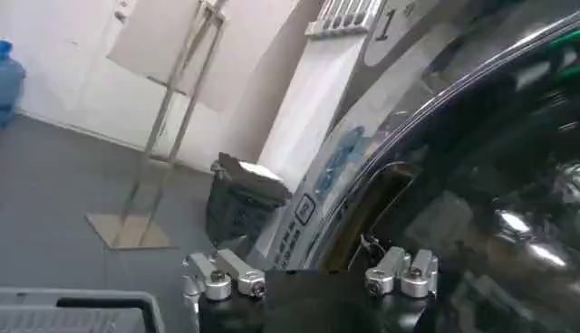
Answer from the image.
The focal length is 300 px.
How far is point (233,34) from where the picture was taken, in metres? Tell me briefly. From the viewpoint of this photo, point (233,34) is 1.272 metres away.
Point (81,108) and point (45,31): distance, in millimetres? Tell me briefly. The estimated distance from point (45,31) to point (81,108) is 602 millimetres.
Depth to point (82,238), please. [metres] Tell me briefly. Point (82,238) is at a depth of 1.085 metres.
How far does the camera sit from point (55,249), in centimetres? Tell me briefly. The camera is separated from point (55,249) by 97.5 centimetres.
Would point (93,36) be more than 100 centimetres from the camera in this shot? Yep
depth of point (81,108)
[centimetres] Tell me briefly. The depth of point (81,108) is 249.8 centimetres.
